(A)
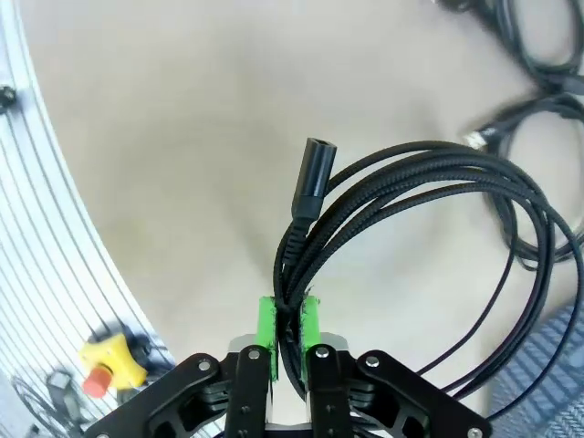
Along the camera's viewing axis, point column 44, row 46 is 184mm out.
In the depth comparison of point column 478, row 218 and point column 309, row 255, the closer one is point column 309, row 255.
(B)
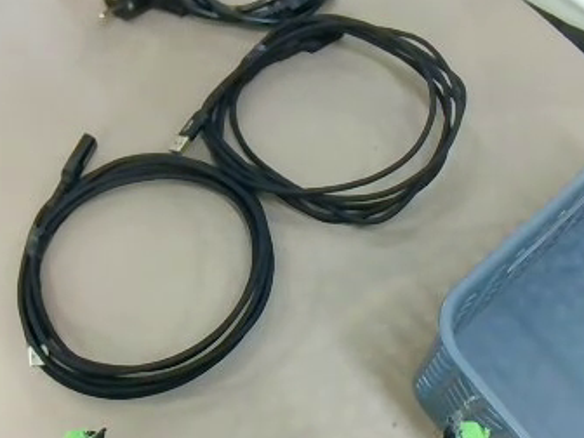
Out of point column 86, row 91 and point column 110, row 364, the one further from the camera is point column 86, row 91.
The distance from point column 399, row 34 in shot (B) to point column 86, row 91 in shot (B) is 237mm.
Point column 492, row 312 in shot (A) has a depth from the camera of 288mm.
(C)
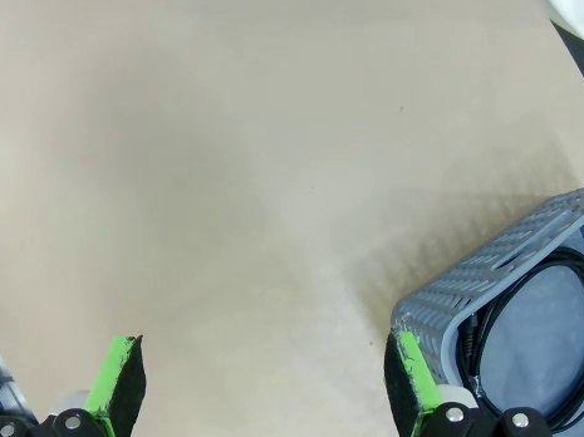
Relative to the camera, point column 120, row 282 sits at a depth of 330mm.
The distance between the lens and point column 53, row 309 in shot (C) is 324mm.
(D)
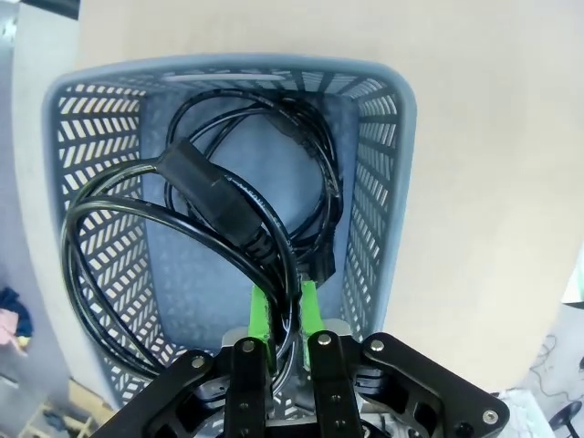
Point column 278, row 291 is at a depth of 138mm.
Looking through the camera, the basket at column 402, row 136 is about 157mm away.
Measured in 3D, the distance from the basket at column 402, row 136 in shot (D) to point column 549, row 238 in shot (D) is 282mm.
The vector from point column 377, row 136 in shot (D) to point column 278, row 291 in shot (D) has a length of 124mm.
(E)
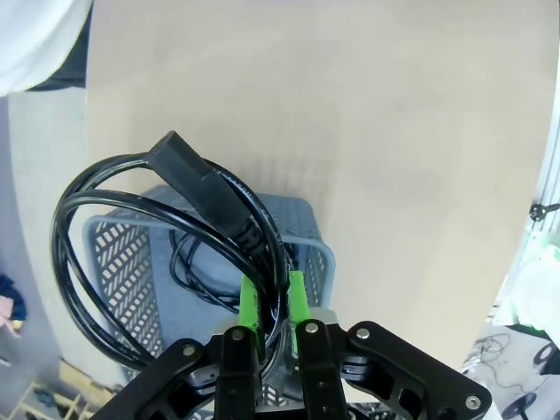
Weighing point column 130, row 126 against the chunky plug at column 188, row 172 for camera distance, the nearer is the chunky plug at column 188, row 172.
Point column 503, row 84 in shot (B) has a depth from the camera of 461mm.
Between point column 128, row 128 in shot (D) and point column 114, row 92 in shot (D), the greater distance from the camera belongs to point column 128, row 128 in shot (D).
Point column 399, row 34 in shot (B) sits 442mm from the camera.
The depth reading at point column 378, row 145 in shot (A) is 229mm.
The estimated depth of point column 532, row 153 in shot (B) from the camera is 436mm.
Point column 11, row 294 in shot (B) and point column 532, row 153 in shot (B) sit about 378mm from each other.
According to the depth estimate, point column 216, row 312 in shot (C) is 336mm from the camera.
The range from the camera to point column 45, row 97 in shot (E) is 1111mm.
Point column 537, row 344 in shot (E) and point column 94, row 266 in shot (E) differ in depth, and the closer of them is point column 94, row 266 in shot (E).
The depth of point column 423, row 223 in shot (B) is 412mm.
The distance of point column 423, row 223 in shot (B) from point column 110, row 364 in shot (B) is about 221mm.
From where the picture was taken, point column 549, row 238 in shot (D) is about 298mm away.
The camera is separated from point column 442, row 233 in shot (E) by 371mm.
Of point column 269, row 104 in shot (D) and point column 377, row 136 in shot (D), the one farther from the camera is point column 269, row 104 in shot (D).
